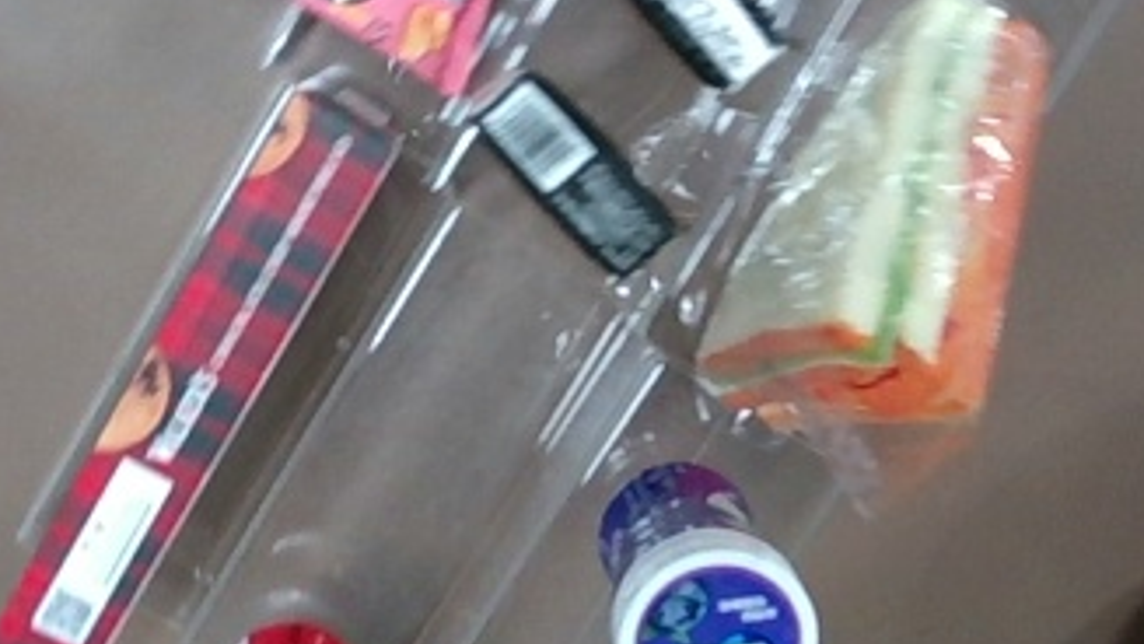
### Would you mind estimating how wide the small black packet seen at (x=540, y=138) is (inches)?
It measures about 1.1 inches.

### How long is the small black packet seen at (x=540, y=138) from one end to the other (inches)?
I make the small black packet seen at (x=540, y=138) about 2.7 inches.

